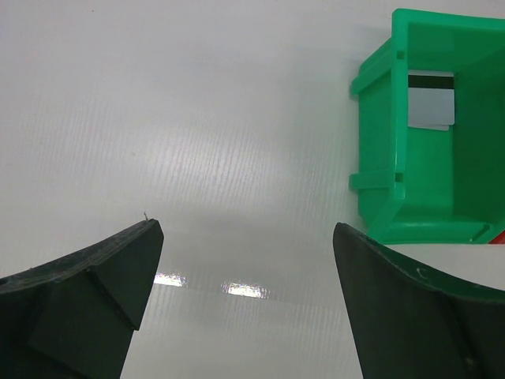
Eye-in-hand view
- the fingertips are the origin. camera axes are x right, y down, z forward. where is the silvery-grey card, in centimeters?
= (17.8, -10.6, 15.2)
